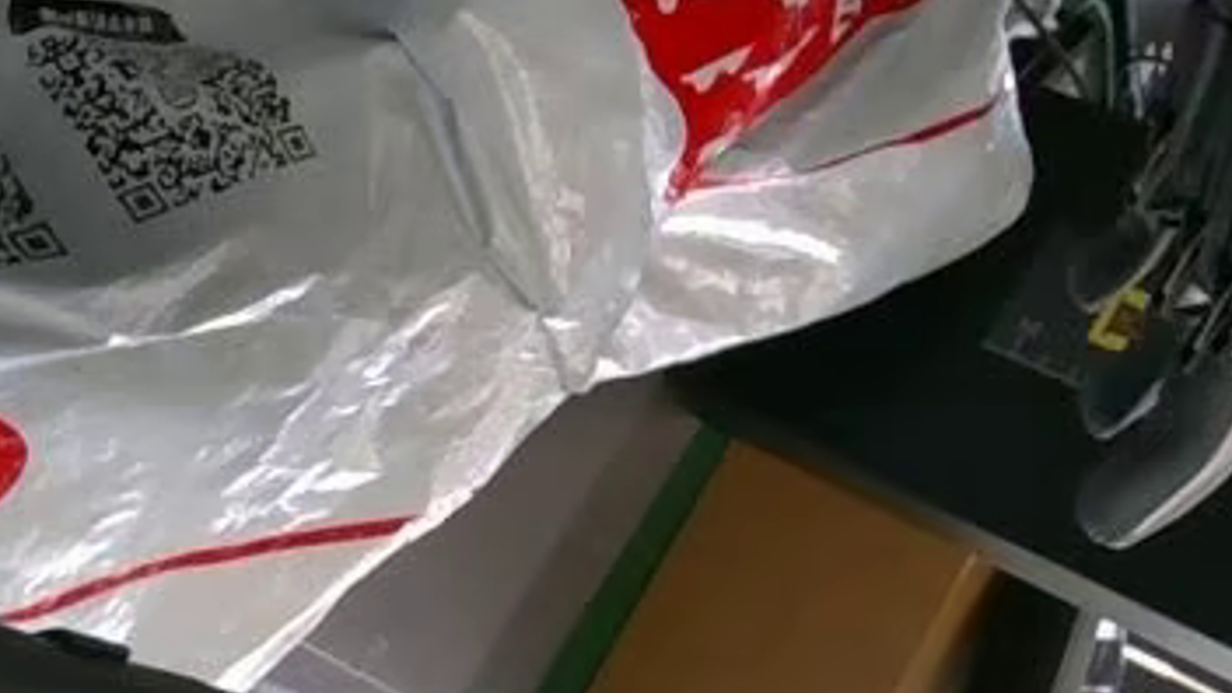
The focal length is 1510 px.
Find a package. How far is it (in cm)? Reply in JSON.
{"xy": [306, 127], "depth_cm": 23.4}
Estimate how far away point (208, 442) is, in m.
0.245
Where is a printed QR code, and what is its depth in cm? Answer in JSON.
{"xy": [173, 106], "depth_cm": 22.5}
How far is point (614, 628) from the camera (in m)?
0.620
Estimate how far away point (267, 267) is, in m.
0.229
